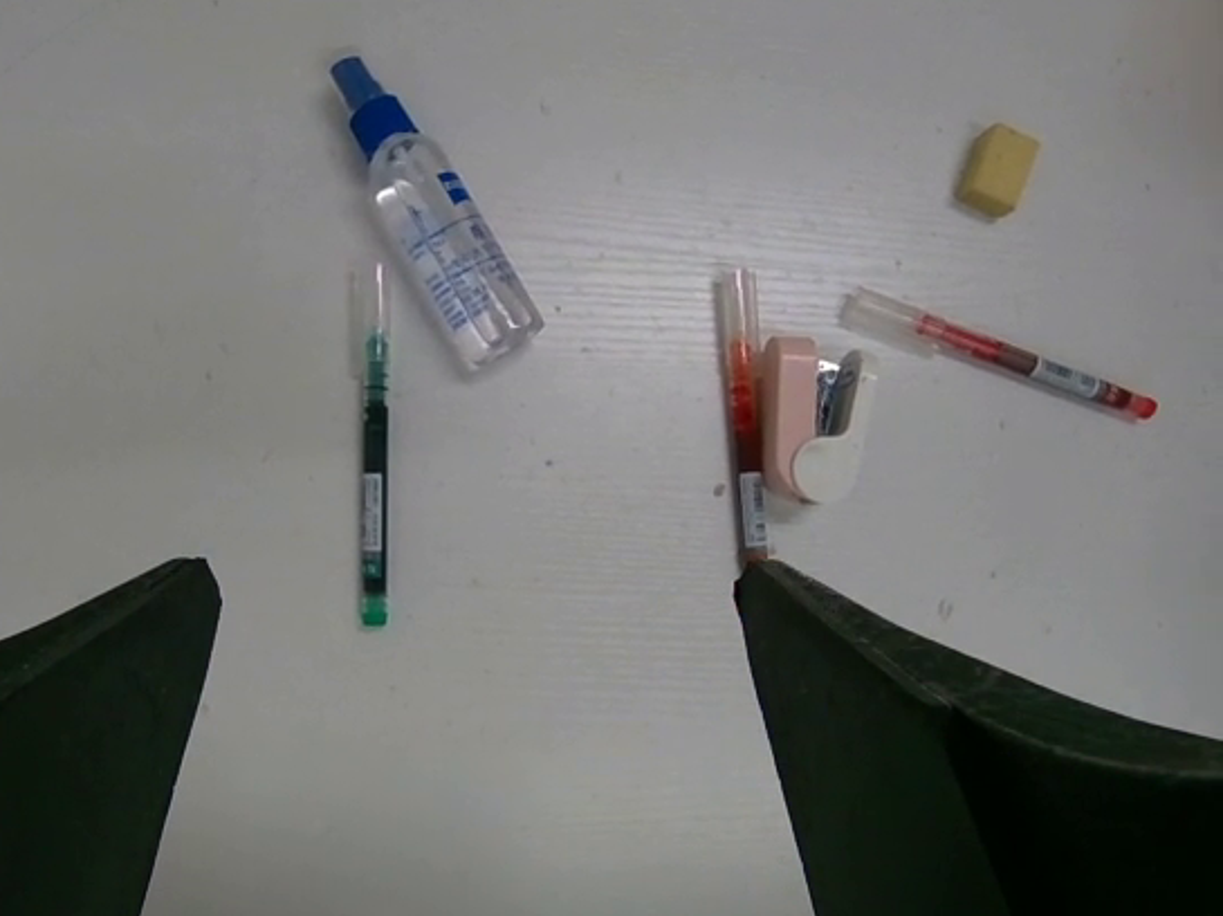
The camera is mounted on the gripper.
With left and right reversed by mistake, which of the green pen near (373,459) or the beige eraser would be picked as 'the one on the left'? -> the beige eraser
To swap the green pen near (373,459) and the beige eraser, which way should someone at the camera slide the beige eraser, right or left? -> left
